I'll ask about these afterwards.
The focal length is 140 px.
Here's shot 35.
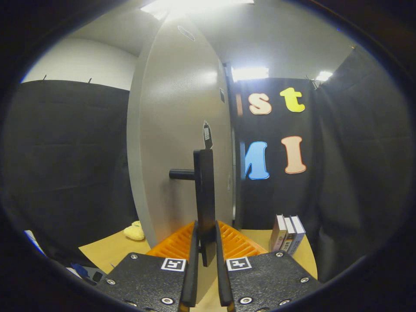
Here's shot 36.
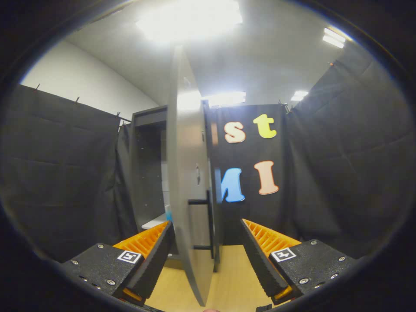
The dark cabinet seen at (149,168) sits 71.2 cm from the camera.
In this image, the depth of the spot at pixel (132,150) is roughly 57.8 cm.
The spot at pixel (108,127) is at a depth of 117.1 cm.
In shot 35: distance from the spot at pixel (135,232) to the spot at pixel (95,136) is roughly 88.0 cm
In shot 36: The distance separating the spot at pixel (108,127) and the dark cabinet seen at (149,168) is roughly 93.6 cm.
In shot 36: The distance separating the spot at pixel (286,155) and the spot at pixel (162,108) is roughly 89.1 cm.
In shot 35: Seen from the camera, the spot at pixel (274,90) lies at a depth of 91.7 cm.
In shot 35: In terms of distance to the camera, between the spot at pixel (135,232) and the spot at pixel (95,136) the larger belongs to the spot at pixel (95,136).
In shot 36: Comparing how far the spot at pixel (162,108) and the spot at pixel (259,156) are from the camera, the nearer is the spot at pixel (162,108).
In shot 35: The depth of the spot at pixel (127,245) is 55.5 cm.
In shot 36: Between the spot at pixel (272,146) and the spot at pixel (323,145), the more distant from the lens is the spot at pixel (272,146).
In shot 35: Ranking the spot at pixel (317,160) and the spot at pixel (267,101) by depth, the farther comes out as the spot at pixel (267,101).
